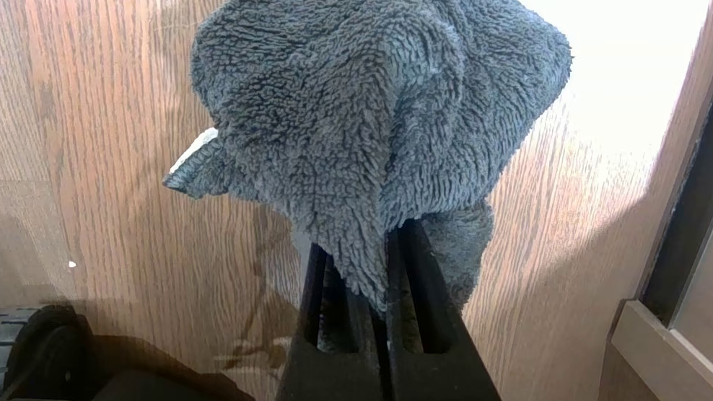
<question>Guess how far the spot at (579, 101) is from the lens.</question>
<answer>18.1 inches</answer>
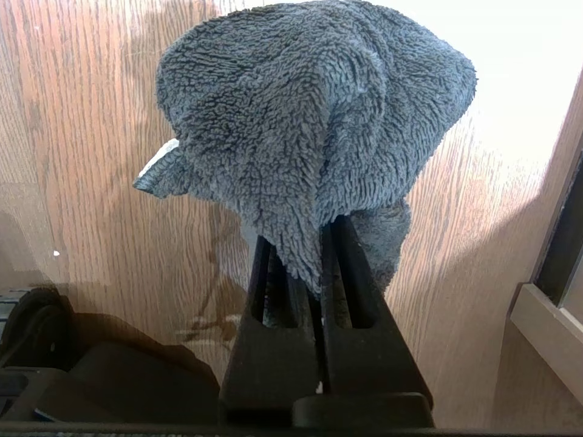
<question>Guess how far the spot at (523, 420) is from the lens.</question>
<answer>23.4 inches</answer>
